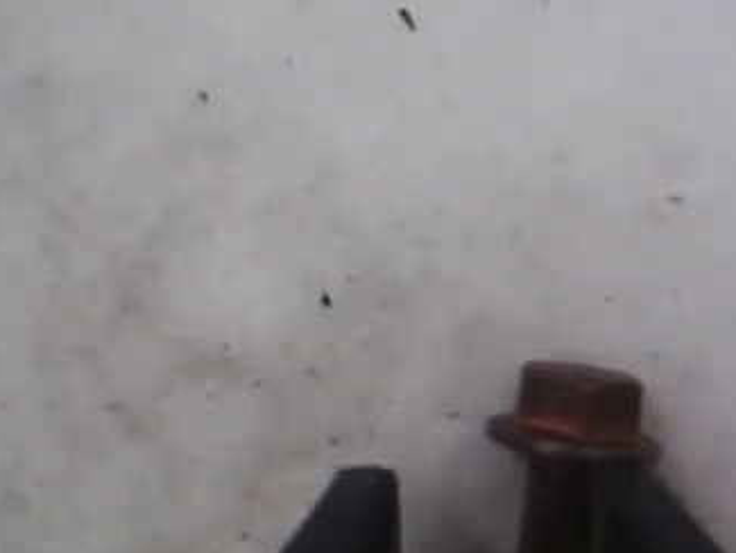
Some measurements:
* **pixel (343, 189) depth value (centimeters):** 14.0
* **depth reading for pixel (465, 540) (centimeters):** 13.7
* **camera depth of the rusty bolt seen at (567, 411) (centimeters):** 12.4
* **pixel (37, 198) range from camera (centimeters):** 14.4
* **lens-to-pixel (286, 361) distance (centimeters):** 14.0
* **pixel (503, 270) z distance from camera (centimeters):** 13.8
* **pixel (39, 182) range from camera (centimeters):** 14.4
